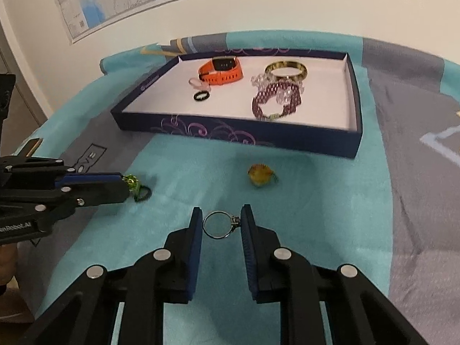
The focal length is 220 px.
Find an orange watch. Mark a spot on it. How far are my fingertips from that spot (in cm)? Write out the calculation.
Where the fingertips would meet: pixel (222, 219), depth ≈ 12.9 cm
Orange watch: pixel (219, 74), depth ≈ 29.4 cm
Ahead = object depth - fingertip depth = 29.4 - 12.9 = 16.5 cm
Right of the fingertips ≈ -0.3 cm
Down from the fingertips ≈ -15.7 cm
Distance = √(ahead² + right² + down²) = √(16.5² + (-0.3)² + (-15.7)²) = 22.8 cm
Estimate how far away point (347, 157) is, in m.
0.170
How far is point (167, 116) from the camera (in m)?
0.228
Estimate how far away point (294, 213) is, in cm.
15.0
